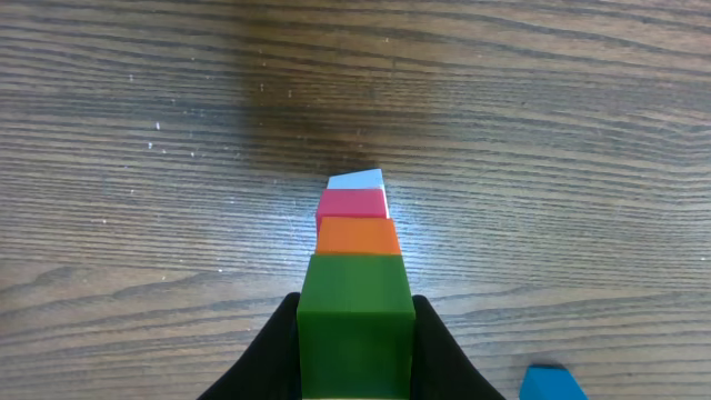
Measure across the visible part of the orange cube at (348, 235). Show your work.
Physical size ≈ 2.4 cm
Opposite edges: (319, 235), (397, 236)
Apparent size = √((397 - 319)² + (236 - 235)²) = 78 px
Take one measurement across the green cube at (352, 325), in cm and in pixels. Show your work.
Physical size ≈ 2.6 cm
Opposite edges: (298, 325), (412, 327)
Apparent size = √((412 - 298)² + (327 - 325)²) = 114 px
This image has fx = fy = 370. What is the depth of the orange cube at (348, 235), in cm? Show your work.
Depth = focal length × physical size / apparent size = 370 × 2.4 / 78 = 11.4 cm
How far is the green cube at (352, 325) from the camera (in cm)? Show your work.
Depth = focal length × physical size / apparent size = 370 × 2.6 / 114 = 8.4 cm
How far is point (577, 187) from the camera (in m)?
0.181
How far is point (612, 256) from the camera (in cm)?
19.4
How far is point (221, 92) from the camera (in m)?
0.167
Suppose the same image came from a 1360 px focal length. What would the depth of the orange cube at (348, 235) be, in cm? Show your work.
Depth = focal length × physical size / apparent size = 1360 × 2.4 / 78 = 41.8 cm
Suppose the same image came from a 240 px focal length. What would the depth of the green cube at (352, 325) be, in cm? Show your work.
Depth = focal length × physical size / apparent size = 240 × 2.6 / 114 = 5.5 cm
